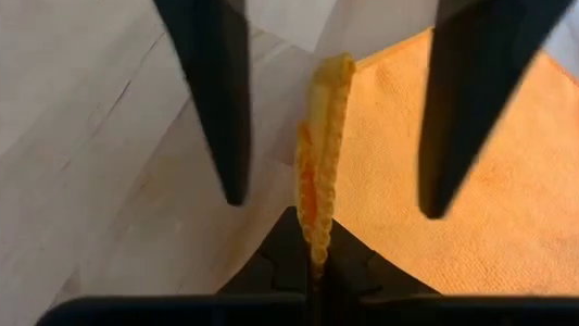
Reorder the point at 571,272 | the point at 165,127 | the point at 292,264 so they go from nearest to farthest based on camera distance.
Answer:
the point at 292,264
the point at 165,127
the point at 571,272

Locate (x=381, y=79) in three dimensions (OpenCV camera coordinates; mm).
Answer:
(52, -47, 202)

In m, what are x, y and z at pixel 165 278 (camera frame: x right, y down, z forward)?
(-0.044, 0.041, 0.124)

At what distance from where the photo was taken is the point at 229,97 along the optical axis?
0.088 m

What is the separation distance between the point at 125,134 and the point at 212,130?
0.074 meters

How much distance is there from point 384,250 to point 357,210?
0.066 ft

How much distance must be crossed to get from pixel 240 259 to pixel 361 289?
8.2 centimetres

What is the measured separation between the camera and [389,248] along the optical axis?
0.508ft

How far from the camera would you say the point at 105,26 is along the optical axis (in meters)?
0.170

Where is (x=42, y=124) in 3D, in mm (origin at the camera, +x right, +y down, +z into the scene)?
(-98, -15, 137)

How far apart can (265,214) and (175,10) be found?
91 millimetres

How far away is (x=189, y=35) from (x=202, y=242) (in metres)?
0.081

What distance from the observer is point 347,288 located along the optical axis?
2.56 inches

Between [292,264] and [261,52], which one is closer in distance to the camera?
[292,264]

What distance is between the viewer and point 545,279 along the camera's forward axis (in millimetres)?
173

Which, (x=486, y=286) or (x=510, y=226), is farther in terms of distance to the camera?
(x=510, y=226)

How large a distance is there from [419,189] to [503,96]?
0.095ft

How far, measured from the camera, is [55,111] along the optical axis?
0.141 metres

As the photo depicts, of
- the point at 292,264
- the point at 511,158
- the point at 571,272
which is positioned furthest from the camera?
the point at 511,158

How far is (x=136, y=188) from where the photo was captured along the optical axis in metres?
0.136

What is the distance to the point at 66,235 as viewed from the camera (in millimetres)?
121

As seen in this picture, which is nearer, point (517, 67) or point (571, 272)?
point (517, 67)

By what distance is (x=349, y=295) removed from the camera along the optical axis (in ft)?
0.209
